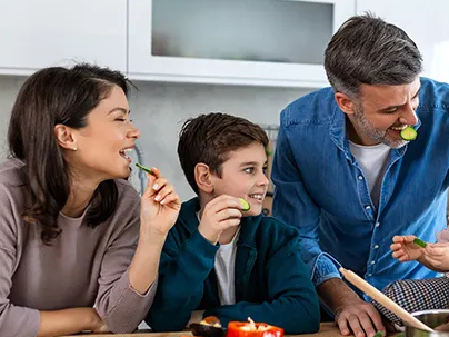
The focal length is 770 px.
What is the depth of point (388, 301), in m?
1.326
